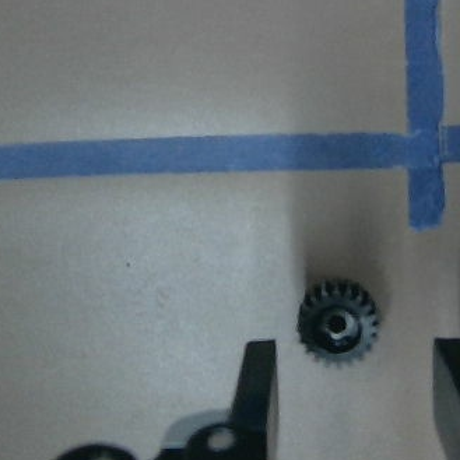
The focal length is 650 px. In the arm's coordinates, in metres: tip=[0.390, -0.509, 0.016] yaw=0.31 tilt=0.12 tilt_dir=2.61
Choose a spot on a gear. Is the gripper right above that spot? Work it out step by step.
Gear: at (339, 312)
Spot straight below the gripper: (354, 356)
Gap right in the image ≈ -0.004 m
Gap up in the image ≈ 0.012 m
Image right, in the arm's axes = (cos(yaw), sin(yaw)) = (cos(0.31), sin(0.31)) = (0.952, 0.305)
Image up, in the arm's axes = (-sin(yaw), cos(yaw)) = (-0.305, 0.952)
Move = gap right × image right + gap up × image up = -0.004 × (0.952, 0.305) + 0.012 × (-0.305, 0.952) = (-0.007, 0.010) m
New position = tip + move = (0.390, -0.509) + (-0.007, 0.010) = (0.383, -0.499) m
Distance to move = √((-0.007)² + 0.010²) = 0.012 m
Lined up (within 0.02 m)? 0.012 < 0.02, so yes
